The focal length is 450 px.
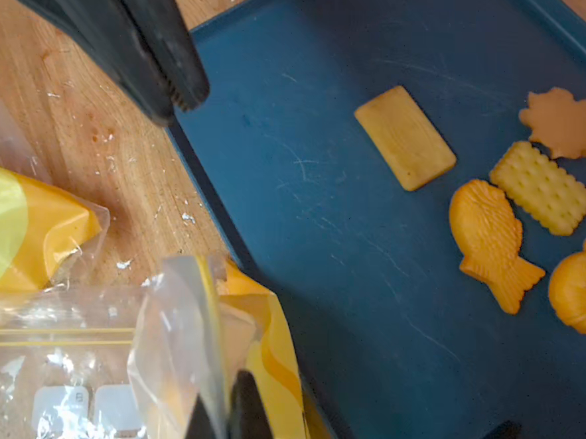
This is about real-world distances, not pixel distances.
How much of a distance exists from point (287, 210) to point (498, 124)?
0.143 m

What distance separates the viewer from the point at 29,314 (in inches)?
9.35

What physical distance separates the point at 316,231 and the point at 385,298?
4.9 cm

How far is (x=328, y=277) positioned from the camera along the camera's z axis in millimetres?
260

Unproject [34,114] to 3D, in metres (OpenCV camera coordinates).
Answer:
(-0.172, -0.064, 0.269)

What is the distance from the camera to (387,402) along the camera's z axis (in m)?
0.248

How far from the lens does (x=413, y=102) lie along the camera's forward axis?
0.931 feet

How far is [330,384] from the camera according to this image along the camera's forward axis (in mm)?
247

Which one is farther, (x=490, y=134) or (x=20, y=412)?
(x=490, y=134)

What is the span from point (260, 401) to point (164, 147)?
21.1cm

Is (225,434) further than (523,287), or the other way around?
(523,287)

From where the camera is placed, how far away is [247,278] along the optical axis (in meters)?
0.248

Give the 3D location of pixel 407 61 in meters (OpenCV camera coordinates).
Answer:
(0.075, -0.100, 0.300)

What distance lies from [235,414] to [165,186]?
0.201 metres

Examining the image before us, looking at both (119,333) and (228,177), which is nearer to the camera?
(119,333)

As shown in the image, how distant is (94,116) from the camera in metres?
0.274

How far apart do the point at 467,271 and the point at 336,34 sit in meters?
0.161

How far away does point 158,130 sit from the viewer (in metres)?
0.276

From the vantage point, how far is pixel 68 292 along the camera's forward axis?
24.3cm

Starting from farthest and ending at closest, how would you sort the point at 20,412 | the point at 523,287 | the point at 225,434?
the point at 523,287
the point at 20,412
the point at 225,434

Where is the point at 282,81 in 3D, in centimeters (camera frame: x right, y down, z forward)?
(-0.8, -8.6, 28.8)

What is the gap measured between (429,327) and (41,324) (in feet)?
0.683

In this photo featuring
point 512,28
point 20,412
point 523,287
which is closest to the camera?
point 20,412
